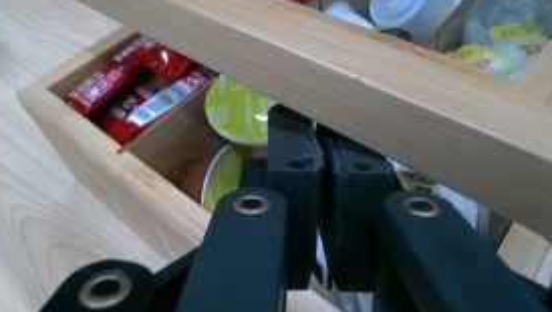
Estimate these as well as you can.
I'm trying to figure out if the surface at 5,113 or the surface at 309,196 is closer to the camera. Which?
surface at 309,196
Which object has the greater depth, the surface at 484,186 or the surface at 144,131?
surface at 144,131
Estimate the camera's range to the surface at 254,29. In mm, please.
91
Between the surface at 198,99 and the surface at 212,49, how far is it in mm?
107
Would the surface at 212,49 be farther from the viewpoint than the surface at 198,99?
No.
